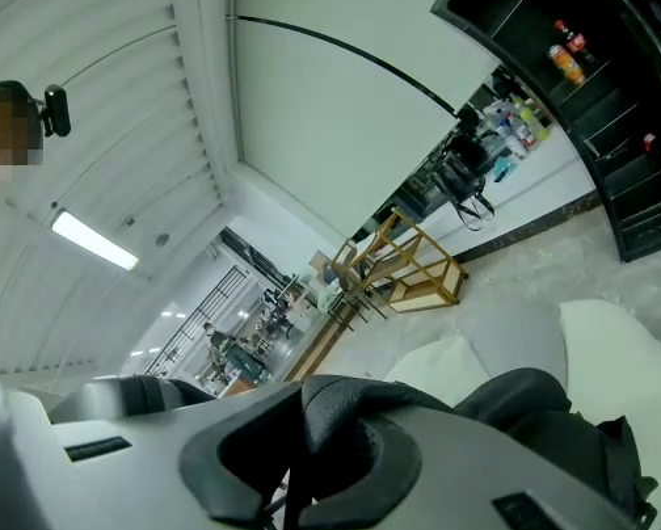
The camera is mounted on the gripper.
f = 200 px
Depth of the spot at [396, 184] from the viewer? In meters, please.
roughly 1.495 meters
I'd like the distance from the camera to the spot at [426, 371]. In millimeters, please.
roughly 460 millimeters
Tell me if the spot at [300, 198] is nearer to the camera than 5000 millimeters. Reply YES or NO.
YES
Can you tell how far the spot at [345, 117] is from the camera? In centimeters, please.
roughly 127.2 centimeters
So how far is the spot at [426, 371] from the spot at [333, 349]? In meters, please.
roughly 2.170 meters
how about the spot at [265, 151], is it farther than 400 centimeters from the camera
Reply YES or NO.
NO
